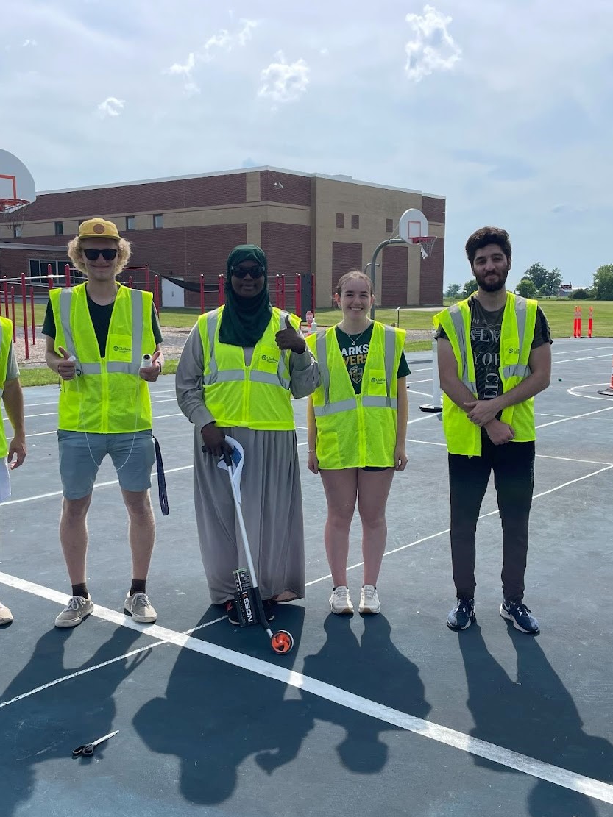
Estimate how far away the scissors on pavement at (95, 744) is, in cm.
369.7
